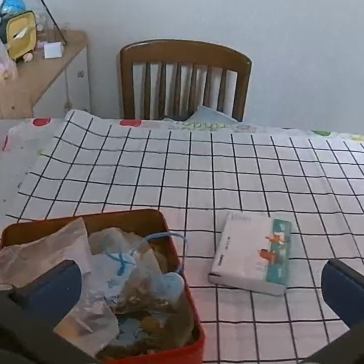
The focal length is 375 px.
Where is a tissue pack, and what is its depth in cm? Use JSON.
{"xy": [253, 255], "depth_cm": 41.7}
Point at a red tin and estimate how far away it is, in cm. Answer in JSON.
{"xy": [156, 350], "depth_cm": 27.6}
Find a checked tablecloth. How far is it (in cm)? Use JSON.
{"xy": [255, 171], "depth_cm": 60.9}
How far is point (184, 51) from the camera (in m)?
1.213
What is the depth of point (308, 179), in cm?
60.0
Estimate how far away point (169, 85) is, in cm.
133.1
